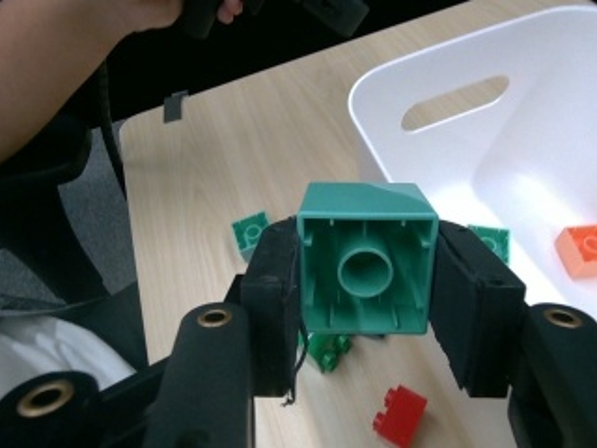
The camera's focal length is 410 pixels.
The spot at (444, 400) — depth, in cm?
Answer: Looks like 26.2 cm.
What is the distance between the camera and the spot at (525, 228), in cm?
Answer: Approximately 31.5 cm.
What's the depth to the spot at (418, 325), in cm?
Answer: 9.5 cm or so.
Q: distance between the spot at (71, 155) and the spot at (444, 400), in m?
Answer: My estimate is 0.377 m.
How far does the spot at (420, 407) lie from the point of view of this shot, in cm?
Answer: The depth is 23.4 cm.
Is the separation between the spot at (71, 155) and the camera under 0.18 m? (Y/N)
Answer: N
